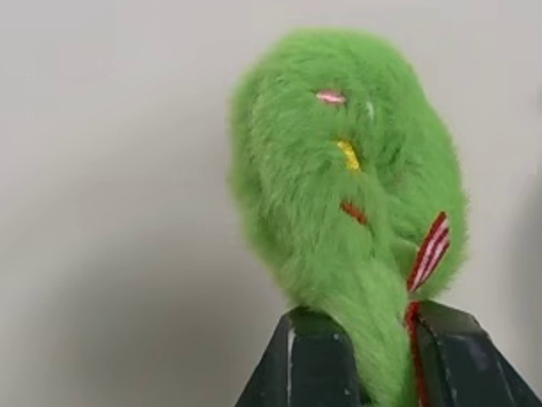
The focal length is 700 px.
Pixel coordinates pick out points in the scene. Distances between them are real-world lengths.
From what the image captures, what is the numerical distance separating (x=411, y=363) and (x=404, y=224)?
0.026 meters

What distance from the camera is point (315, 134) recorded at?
0.103 meters

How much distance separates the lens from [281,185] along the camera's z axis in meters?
0.100

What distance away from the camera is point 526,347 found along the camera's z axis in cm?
13.5

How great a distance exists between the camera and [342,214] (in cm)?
9.7

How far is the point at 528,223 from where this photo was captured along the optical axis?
0.489ft

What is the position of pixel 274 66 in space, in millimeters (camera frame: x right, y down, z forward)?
(1, -21, 110)

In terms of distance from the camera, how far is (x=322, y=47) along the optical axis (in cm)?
11.1

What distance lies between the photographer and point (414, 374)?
0.082 meters

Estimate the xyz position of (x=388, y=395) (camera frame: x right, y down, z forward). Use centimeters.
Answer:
(1.4, 2.2, 8.0)

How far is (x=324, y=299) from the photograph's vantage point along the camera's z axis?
0.298ft

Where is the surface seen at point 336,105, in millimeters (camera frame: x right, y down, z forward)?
(10, -14, 105)

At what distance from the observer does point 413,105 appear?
11.3 cm
